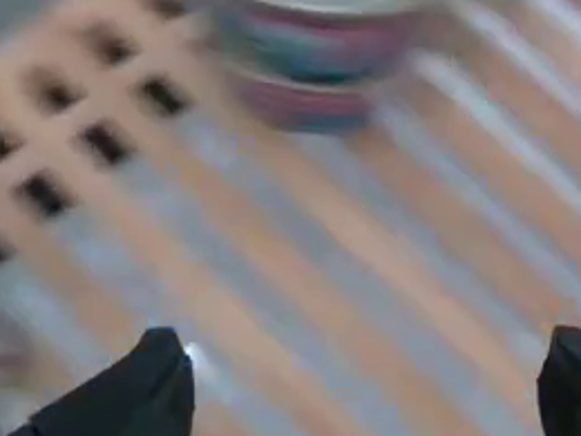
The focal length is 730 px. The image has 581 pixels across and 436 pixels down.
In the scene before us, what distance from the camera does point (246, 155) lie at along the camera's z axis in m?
0.254

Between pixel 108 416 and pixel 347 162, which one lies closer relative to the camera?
pixel 108 416

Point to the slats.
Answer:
(356,358)

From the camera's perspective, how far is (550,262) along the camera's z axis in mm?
249

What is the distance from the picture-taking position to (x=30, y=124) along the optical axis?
0.840 ft

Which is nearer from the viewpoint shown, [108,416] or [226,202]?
[108,416]

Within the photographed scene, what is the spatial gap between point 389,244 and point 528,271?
0.048 meters

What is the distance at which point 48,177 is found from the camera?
257 millimetres

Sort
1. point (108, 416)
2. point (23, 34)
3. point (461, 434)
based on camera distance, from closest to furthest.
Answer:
point (108, 416) < point (461, 434) < point (23, 34)

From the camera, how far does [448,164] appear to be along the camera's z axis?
25.6 cm

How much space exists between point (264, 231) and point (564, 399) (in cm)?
16.3

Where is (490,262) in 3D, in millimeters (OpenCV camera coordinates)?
(68, 15, 247)

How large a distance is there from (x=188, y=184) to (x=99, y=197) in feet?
0.101

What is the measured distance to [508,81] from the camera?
265 mm

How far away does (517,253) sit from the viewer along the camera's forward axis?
24.9 centimetres

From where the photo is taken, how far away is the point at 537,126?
26.1 cm

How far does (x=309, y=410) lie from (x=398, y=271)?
0.055m

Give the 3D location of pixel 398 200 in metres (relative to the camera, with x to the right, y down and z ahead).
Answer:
(0.038, -0.006, 0.252)
